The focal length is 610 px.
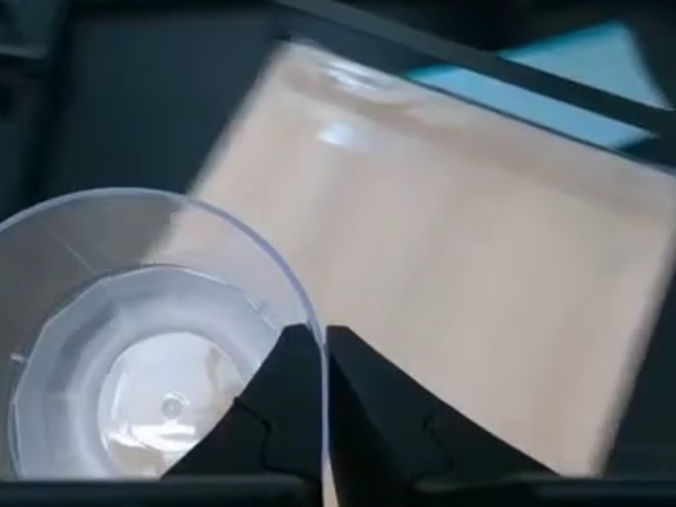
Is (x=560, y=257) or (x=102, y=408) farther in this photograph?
(x=560, y=257)

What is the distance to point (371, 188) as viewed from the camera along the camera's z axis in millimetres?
283

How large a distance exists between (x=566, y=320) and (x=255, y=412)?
0.213 m

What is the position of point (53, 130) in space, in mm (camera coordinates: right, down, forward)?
(-230, -100, 466)

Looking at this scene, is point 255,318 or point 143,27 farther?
point 143,27

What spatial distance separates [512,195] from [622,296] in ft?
0.199

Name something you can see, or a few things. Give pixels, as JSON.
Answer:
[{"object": "small clear cup", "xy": [102, 369]}]

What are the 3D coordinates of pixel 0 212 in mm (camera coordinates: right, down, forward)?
(-250, -31, 423)

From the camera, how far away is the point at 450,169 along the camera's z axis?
28.4 cm

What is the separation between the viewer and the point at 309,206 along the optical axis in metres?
0.280

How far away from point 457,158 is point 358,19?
0.077m

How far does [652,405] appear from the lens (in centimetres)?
38.3

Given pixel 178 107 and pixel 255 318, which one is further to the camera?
pixel 178 107

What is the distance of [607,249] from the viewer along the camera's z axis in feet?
0.878

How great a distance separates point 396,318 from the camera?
0.262 metres

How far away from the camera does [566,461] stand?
0.788ft

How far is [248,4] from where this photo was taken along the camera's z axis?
0.503m

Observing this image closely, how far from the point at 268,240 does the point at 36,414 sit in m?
0.153
